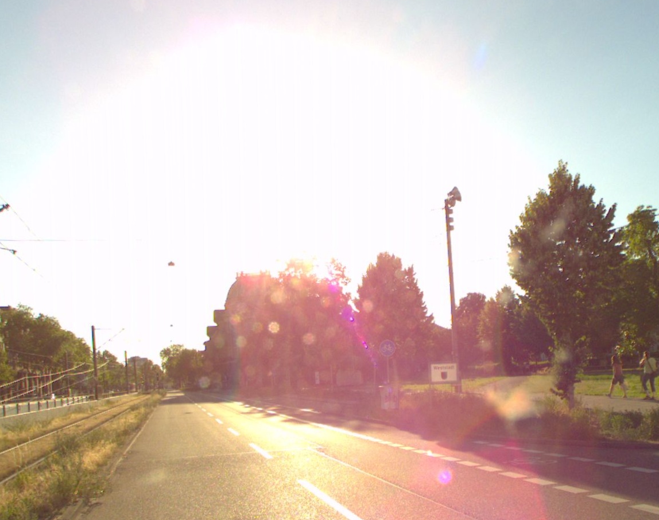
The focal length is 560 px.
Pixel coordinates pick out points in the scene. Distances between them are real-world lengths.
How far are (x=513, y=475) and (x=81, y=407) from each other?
1277 inches

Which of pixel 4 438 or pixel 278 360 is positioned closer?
pixel 4 438

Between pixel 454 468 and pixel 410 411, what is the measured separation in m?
8.80

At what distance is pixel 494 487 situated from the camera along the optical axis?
7.11 metres

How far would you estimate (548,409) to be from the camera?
14842mm

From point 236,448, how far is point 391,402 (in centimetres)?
828

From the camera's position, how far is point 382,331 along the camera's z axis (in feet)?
91.8

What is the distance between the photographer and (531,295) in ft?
56.6

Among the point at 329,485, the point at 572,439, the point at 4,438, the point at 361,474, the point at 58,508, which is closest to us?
the point at 58,508

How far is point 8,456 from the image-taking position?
14.1 meters

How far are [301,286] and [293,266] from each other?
3429 millimetres

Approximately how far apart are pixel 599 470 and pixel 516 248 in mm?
9175

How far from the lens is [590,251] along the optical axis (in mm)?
14783

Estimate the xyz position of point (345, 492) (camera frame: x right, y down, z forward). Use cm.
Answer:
(23, 320, 738)

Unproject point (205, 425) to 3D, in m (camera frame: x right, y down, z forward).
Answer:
(-4.83, 6.42, 21.54)

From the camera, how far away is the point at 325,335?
42176mm

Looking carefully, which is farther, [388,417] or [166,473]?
[388,417]

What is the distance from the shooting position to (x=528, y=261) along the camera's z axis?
50.2ft

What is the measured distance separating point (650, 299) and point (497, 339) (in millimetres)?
27087

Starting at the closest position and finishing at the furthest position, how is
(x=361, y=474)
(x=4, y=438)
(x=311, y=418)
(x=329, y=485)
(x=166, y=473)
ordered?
1. (x=329, y=485)
2. (x=361, y=474)
3. (x=166, y=473)
4. (x=4, y=438)
5. (x=311, y=418)

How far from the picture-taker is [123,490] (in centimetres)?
838

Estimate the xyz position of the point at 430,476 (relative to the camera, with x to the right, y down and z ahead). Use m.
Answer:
(1.62, 3.37, 8.32)

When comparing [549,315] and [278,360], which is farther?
[278,360]
